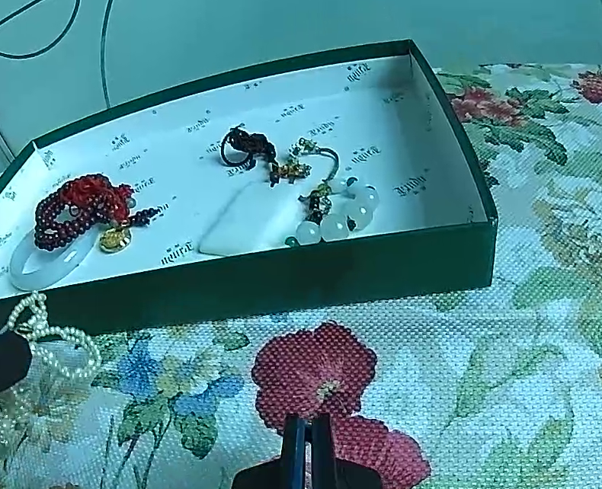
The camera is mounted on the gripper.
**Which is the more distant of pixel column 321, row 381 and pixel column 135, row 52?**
Pixel column 135, row 52.

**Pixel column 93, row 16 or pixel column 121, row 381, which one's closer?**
Pixel column 121, row 381.

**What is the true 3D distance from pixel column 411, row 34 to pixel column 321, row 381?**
32.6 centimetres.

